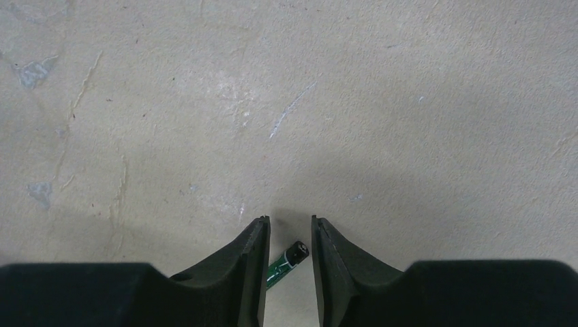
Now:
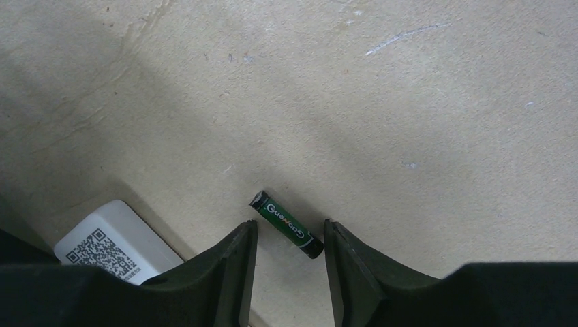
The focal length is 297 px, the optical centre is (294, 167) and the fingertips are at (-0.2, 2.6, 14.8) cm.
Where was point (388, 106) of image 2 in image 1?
[310, 164]
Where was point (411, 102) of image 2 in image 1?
[326, 151]
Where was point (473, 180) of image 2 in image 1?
[419, 182]
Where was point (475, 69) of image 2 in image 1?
[358, 100]
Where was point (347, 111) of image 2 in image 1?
[283, 184]
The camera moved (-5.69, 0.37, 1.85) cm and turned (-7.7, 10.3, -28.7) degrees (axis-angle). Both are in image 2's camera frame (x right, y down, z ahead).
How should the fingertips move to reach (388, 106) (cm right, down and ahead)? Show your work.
Match in image 1: (310, 164)
Lens distortion: small
Corrected for the turn = (310, 164) rotated by (7.7, -10.3, 28.7) degrees = (268, 120)
Parallax in x = 268 - 388 = -120 px
Pixels from centre = 268 - 294 = -26 px
Depth = (focal length · move right - pixels from centre · move ahead) / parallax = (297 · (-5.69) - (-26) · 1.85) / (-120) = (-1689.93 - (-48.1)) / (-120) = -1641.83 / (-120) = 13.7 cm
Right of the camera = (x - centre x) · depth / focal length = (388 - 294) · 13.7 / 297 = 4.3 cm
Down from the camera = (y - centre y) · depth / focal length = (106 - 167) · 13.7 / 297 = -2.8 cm
Offset = (right, down, depth) - fingertips = (4.3, -2.8, 13.7) - (-0.2, 2.6, 14.8) = (4.5, -5.4, -1.1) cm
Would the fingertips close on that exact spot? no
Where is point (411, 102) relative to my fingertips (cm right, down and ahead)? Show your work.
Match in image 1: (326, 151)
Lens distortion: small
Corrected for the turn = (326, 151) rotated by (7.7, -10.3, 28.7) degrees = (288, 117)
Parallax in x = 288 - 411 = -123 px
Pixels from centre = 288 - 294 = -6 px
Depth = (focal length · move right - pixels from centre · move ahead) / parallax = (297 · (-5.69) - (-6) · 1.85) / (-123) = (-1689.93 - (-11.1)) / (-123) = -1678.83 / (-123) = 13.6 cm
Right of the camera = (x - centre x) · depth / focal length = (411 - 294) · 13.6 / 297 = 5.4 cm
Down from the camera = (y - centre y) · depth / focal length = (102 - 167) · 13.6 / 297 = -3.0 cm
Offset = (right, down, depth) - fingertips = (5.4, -3.0, 13.6) - (-0.2, 2.6, 14.8) = (5.6, -5.6, -1.2) cm
Would the fingertips close on that exact spot? no
